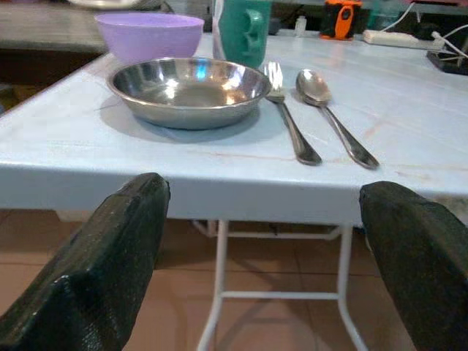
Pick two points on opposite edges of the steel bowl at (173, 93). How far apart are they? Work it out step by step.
Real span ~ 13.0 cm
Edges: (115, 93), (266, 93)
Apparent span = 266 - 115 = 151 px
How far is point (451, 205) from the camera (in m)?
0.212
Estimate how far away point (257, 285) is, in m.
0.928
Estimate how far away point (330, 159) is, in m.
0.230
